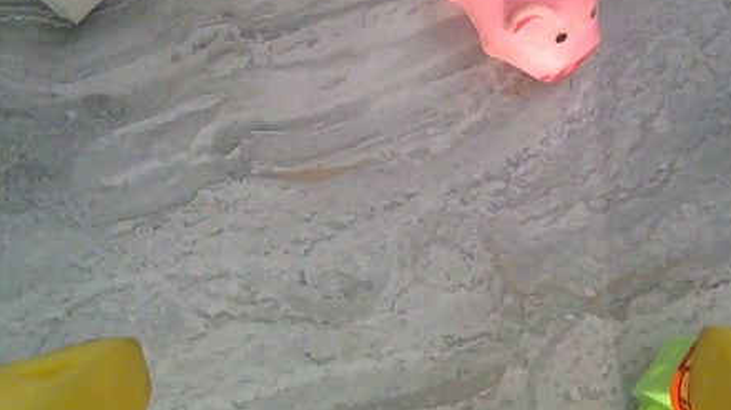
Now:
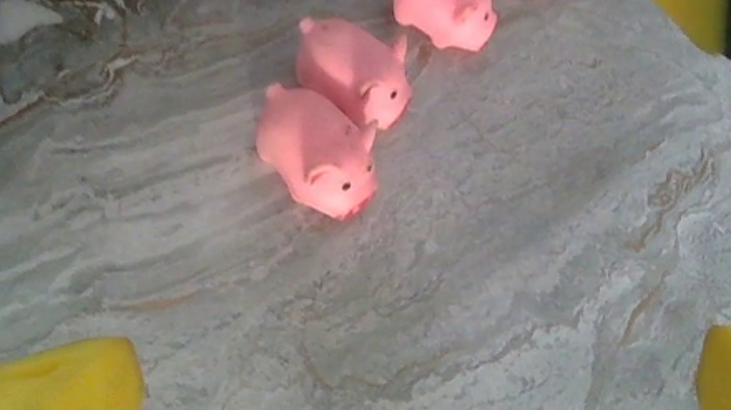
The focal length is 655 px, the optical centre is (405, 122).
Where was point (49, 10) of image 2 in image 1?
out of view
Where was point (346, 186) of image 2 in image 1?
[561, 37]
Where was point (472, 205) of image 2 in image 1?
[721, 72]
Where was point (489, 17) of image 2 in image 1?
out of view
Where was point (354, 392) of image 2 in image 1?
[554, 303]
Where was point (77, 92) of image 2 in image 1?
out of view
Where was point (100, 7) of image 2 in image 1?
out of view
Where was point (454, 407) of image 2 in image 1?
[682, 334]
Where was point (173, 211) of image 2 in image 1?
[334, 59]
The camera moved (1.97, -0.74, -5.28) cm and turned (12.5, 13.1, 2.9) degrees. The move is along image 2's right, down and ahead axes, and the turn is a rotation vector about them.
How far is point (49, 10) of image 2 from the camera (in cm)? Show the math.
In image 1: out of view, so can't triangulate
Estimated depth ≈ 23.2 cm
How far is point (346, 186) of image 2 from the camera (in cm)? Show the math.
In image 1: (561, 37)
Lens distortion: small
Corrected for the turn = (561, 37) rotated by (-12.5, -13.1, -2.9) degrees = (407, 178)
Parallax in x = 407 - 346 = 61 px
Pixels from centre = 407 - 405 = 2 px
Depth = (focal length * move right - pixels from centre * move ahead) / parallax = (655 * 1.97 - 2 * (-5.28)) / 61 = (1290.35 - (-10.56)) / 61 = 1300.91 / 61 = 21.3 cm
